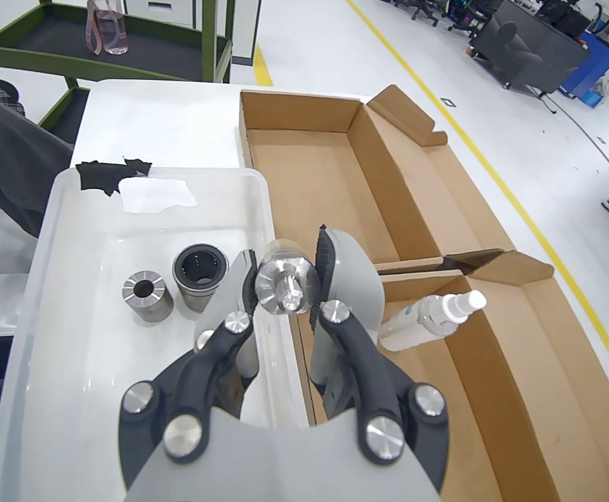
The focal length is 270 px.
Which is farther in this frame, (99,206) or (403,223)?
(403,223)

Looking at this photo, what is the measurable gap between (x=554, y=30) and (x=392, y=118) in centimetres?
338.4

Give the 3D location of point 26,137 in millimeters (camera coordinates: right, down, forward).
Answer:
(-444, -181, 389)

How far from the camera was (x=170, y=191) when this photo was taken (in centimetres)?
28.6

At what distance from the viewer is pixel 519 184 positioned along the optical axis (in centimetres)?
180.3

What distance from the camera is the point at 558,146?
2.417 meters

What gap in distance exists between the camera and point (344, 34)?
7.748 ft

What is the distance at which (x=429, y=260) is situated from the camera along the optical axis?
324 millimetres

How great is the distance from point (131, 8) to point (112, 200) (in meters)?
1.809

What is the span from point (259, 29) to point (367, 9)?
177.2 cm

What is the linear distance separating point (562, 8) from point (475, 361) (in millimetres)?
3868

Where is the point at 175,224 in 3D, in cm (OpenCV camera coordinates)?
(-16.4, -3.3, 33.2)

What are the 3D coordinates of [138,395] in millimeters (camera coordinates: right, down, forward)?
(-45, 39, 69)

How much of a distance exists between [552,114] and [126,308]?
422.2cm

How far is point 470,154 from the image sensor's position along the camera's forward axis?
5.930ft

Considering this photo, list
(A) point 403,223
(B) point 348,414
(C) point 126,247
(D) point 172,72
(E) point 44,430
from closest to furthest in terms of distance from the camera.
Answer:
(B) point 348,414 → (E) point 44,430 → (C) point 126,247 → (A) point 403,223 → (D) point 172,72

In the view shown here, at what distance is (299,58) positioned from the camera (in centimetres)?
188.4

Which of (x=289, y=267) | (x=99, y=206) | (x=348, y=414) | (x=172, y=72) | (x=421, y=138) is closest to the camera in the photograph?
(x=348, y=414)

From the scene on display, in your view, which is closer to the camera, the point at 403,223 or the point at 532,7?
the point at 403,223

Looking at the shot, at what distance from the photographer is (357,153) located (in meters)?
0.492

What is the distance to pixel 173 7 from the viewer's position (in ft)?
4.534

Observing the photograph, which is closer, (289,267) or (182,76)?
(289,267)

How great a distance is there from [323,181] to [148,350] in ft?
1.106
